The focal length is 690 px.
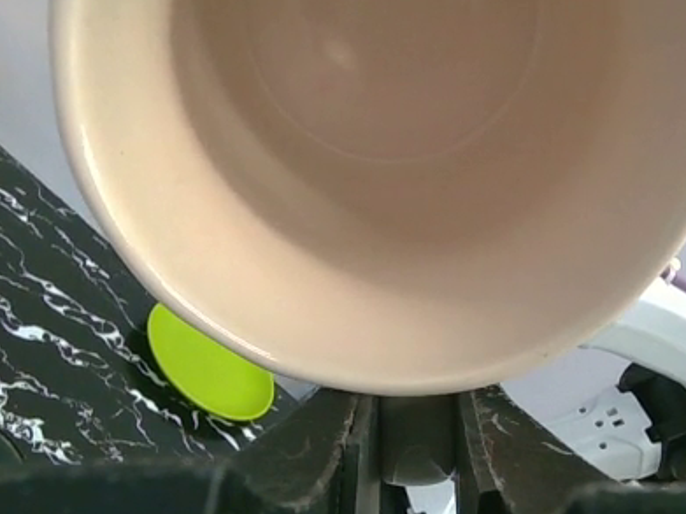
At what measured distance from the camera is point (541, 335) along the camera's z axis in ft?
0.33

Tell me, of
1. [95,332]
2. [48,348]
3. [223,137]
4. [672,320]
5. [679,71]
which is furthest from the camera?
[95,332]

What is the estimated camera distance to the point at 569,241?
4.21 inches

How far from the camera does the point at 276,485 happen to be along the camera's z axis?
74 millimetres

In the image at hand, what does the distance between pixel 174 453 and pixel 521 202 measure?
0.54 meters

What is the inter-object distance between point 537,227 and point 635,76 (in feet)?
0.09

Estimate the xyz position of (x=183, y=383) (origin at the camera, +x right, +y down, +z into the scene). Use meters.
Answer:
(-0.147, 0.118, 0.658)

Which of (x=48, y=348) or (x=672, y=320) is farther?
(x=48, y=348)

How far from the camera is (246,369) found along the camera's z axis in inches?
29.23

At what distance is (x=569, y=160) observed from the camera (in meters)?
0.11

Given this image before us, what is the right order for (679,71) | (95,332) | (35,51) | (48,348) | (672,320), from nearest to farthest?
(679,71)
(672,320)
(48,348)
(95,332)
(35,51)

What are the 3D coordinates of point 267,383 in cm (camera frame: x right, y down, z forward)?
(-7.9, 13.5, 74.1)

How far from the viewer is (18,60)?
2.553 ft

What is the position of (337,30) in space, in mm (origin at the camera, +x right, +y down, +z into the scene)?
(-1, -39, 120)

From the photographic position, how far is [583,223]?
10.7cm

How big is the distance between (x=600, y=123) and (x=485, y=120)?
0.077ft

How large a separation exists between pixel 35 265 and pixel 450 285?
605 millimetres

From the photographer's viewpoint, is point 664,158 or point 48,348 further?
point 48,348

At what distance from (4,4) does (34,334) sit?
0.38m

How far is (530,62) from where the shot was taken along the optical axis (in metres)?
0.12

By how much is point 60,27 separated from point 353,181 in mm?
55

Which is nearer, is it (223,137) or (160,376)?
(223,137)

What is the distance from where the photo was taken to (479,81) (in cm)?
12.3
